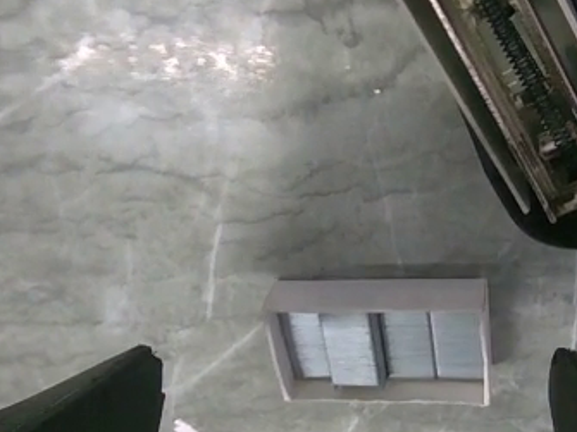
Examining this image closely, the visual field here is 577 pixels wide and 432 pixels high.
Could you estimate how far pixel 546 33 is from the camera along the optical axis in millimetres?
105

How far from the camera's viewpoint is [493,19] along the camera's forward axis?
0.347 ft

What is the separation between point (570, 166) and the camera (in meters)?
0.109

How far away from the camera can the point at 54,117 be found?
16.8cm

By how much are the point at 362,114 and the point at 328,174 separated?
1.7 cm

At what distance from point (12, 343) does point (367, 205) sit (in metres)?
0.123

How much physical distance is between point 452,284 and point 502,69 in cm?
6.5

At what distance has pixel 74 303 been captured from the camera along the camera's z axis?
0.198m

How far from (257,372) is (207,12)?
99mm

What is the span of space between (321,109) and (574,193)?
59 millimetres

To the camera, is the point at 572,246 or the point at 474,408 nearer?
the point at 572,246

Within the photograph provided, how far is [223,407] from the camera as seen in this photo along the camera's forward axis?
0.204 metres

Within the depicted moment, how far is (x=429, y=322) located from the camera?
15.6 centimetres

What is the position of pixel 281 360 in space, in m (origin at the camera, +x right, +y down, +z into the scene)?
(-0.002, 0.036, 0.170)

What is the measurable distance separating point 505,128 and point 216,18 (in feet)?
0.219

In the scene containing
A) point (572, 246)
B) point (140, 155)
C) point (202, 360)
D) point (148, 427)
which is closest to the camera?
point (572, 246)

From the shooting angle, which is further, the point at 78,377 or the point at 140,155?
the point at 140,155

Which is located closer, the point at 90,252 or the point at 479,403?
the point at 479,403

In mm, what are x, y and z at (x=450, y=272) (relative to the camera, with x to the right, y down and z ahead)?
(39, 14, 160)

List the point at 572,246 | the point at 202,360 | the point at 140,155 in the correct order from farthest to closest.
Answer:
the point at 202,360, the point at 140,155, the point at 572,246

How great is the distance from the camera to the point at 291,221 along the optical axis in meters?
0.165

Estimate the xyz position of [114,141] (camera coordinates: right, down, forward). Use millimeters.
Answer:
(-40, -17, 167)

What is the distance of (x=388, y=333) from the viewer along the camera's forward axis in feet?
0.530
